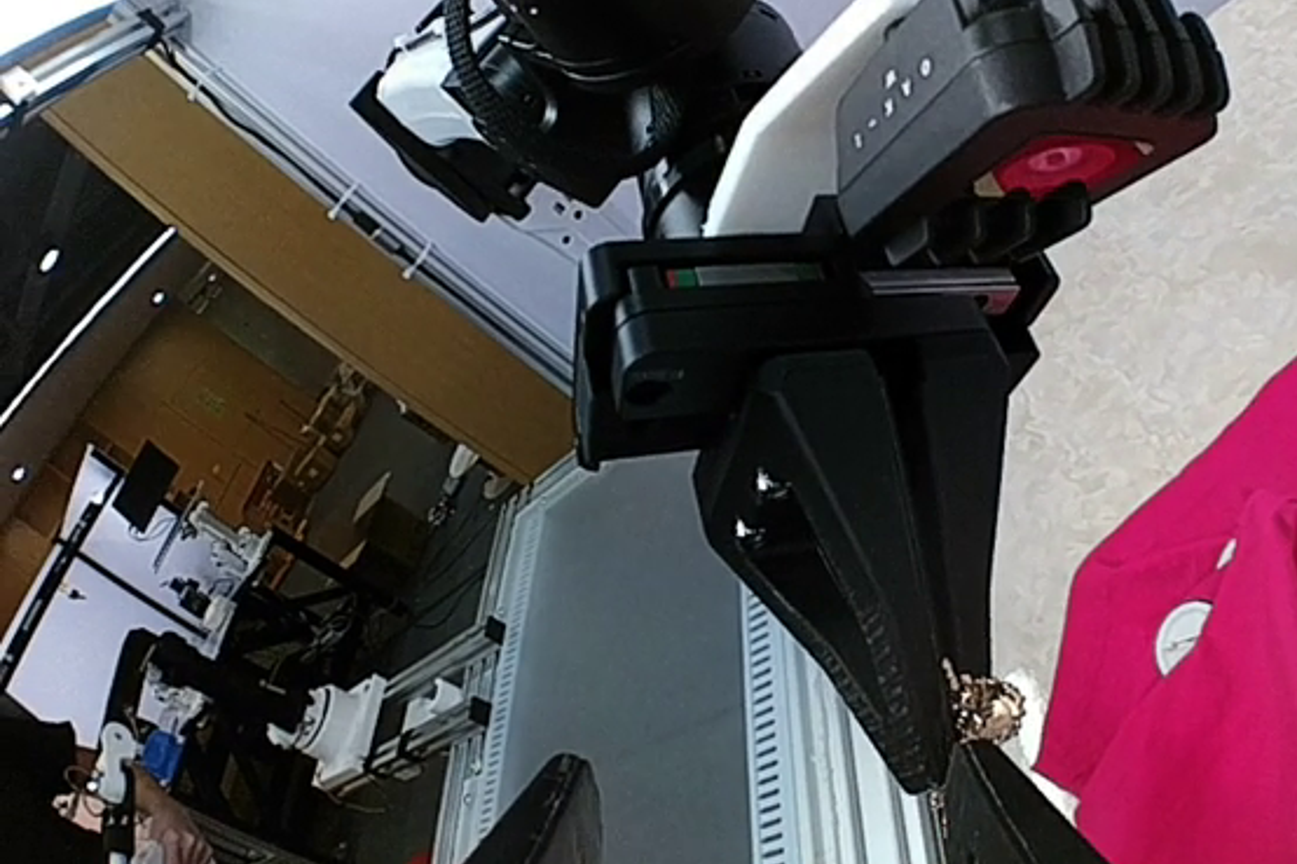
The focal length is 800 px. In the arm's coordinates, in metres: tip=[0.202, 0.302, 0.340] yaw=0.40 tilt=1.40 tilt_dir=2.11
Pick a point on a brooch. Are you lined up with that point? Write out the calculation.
Brooch: pixel (996, 703)
Where the gripper would land if lowered straight down: below the image
Gap right in the image ≈ 0.017 m
Gap up in the image ≈ 0.023 m
Image right, in the arm's axes = (cos(yaw), sin(yaw)) = (cos(0.40), sin(0.40)) = (0.921, 0.389)
Image up, in the arm's axes = (-sin(yaw), cos(yaw)) = (-0.389, 0.921)
Move = gap right · image right + gap up · image up = 0.017 · (0.921, 0.389) + 0.023 · (-0.389, 0.921) = (0.007, 0.028) m
Target = tip + move = (0.202, 0.302) + (0.007, 0.028) = (0.209, 0.330) m
Length of the move = √(0.007² + 0.028²) = 0.029 m
Lined up (within 0.02 m)? 0.029 ≥ 0.02, so no
